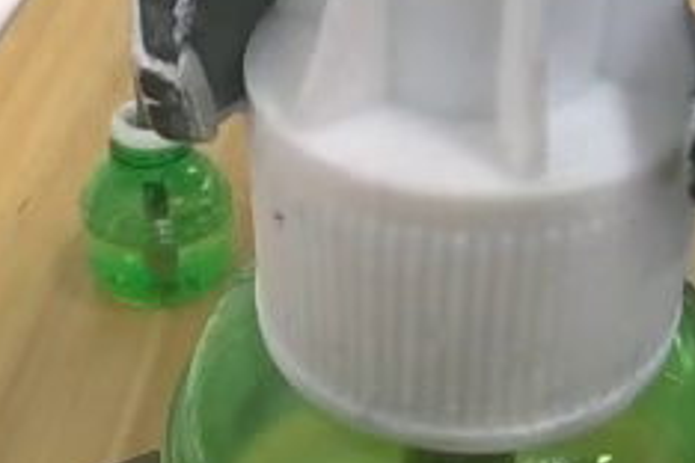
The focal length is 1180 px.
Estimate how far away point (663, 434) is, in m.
0.070
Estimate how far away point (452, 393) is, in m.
0.062
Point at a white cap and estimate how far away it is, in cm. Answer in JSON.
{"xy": [473, 57], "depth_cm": 5.5}
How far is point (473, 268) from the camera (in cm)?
5.7
